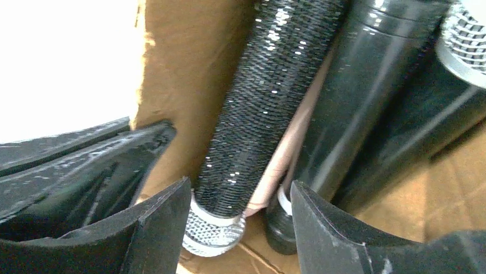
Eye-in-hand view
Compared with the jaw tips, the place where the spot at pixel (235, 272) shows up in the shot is lower.
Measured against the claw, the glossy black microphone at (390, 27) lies right.
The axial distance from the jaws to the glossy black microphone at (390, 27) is 16 millimetres.
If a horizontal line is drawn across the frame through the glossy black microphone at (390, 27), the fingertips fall below it.
